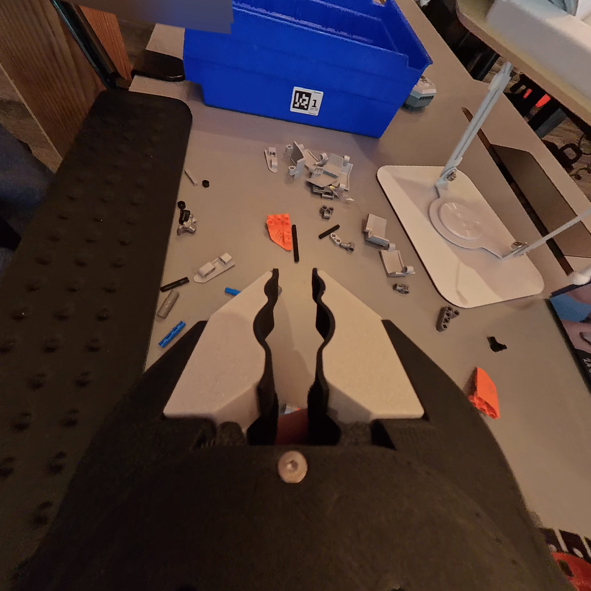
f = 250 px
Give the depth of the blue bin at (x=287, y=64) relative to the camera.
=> 29.5 cm
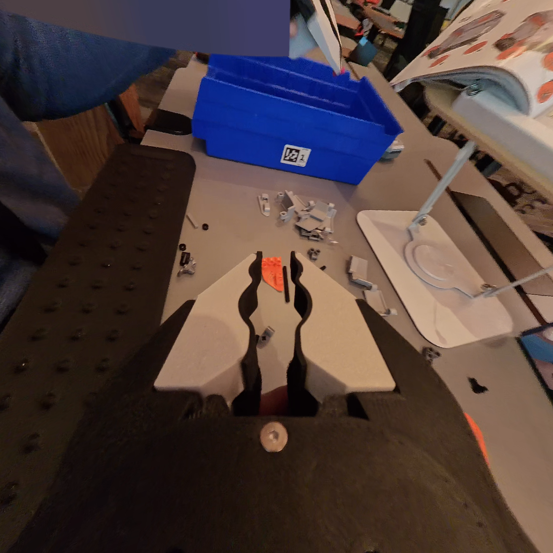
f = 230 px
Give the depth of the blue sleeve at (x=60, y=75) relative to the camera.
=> 24.9 cm
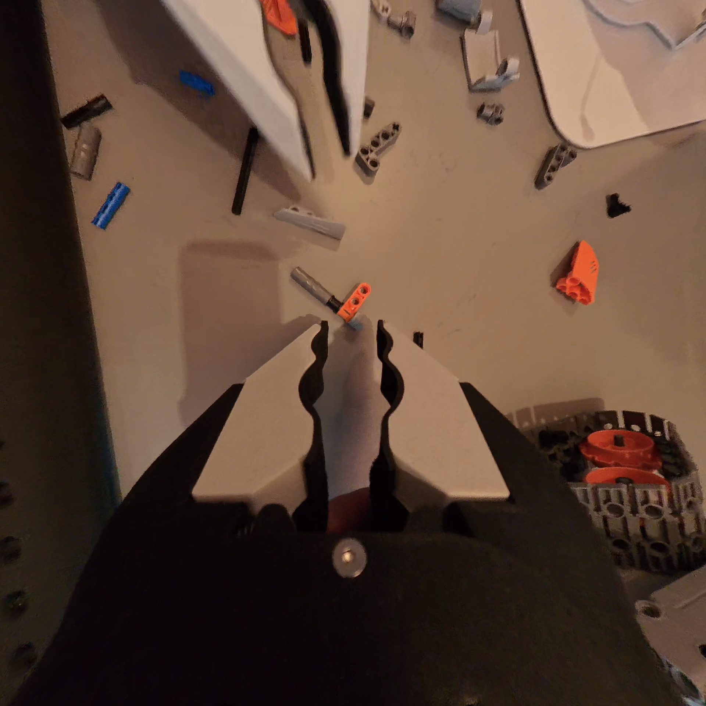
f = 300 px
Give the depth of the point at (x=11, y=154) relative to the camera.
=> 12.2 cm
